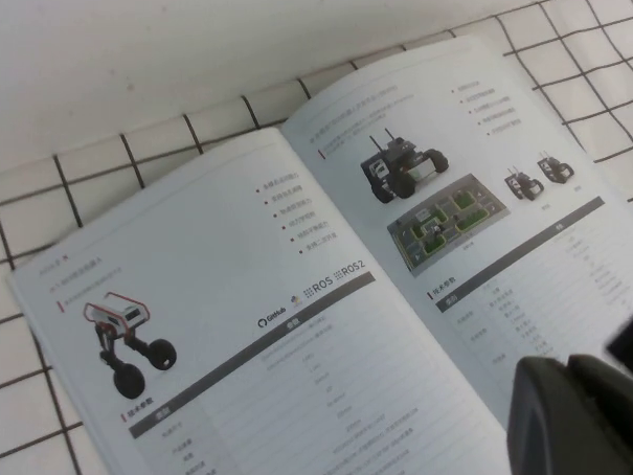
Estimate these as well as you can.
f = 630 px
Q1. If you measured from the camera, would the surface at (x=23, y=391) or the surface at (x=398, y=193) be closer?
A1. the surface at (x=23, y=391)

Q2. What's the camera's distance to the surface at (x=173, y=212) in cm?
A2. 42.5 cm

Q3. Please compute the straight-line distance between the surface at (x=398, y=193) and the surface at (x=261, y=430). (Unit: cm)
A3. 18.7 cm

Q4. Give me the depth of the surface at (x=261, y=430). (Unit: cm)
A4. 37.6 cm

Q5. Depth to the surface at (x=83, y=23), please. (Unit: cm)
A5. 35.7 cm

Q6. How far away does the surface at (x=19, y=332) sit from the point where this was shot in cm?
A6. 40.3 cm

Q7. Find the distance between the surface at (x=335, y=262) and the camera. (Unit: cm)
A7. 41.8 cm

